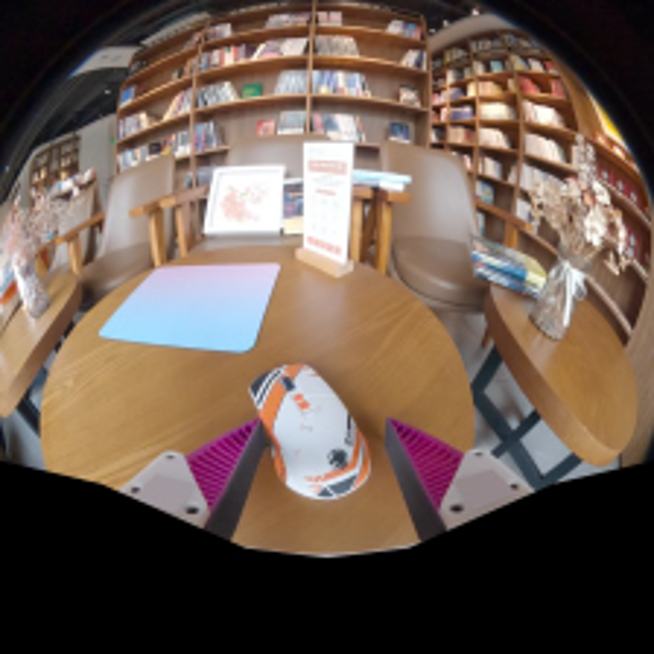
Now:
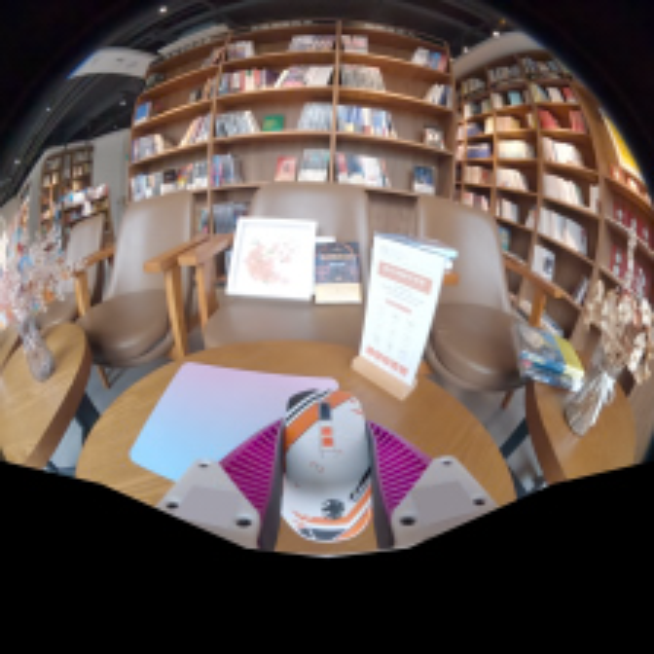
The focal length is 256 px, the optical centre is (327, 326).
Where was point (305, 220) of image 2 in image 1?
[274, 165]
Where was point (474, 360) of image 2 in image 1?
[435, 276]
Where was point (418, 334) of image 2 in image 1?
[342, 211]
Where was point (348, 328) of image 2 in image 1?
hidden
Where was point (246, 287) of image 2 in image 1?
[222, 226]
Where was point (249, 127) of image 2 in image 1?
[229, 96]
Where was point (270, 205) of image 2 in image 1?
[243, 156]
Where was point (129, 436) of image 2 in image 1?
[103, 323]
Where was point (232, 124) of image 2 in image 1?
[212, 95]
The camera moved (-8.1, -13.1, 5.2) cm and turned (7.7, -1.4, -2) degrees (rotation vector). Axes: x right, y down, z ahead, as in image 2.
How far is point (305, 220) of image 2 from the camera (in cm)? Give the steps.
In image 1: (274, 165)
Lens distortion: too large to triangulate
Estimated depth ≈ 88.4 cm
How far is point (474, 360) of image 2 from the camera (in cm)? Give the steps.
In image 1: (435, 276)
Lens distortion: too large to triangulate
Estimated depth ≈ 60.0 cm
